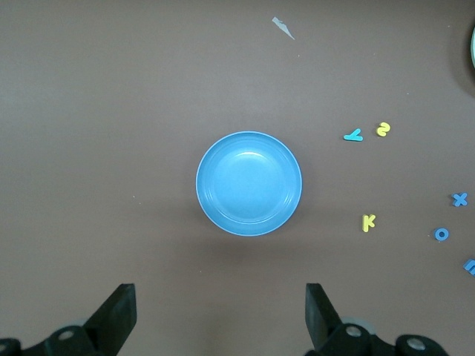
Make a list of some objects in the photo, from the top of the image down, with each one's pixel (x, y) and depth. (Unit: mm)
blue plate: [249, 183]; 553 mm
blue letter x: [459, 199]; 540 mm
yellow letter k: [367, 222]; 555 mm
blue letter o: [441, 234]; 553 mm

